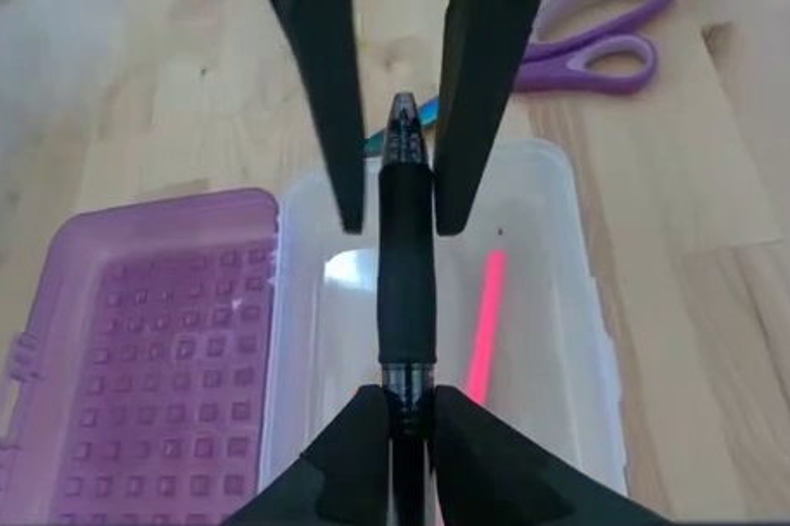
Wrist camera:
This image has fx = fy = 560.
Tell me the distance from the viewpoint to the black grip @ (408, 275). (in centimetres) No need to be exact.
It's 10 cm away.
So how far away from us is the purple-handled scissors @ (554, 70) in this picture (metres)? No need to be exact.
Around 0.30 m.
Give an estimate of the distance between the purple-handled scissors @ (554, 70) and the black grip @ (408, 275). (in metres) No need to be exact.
It's about 0.25 m.
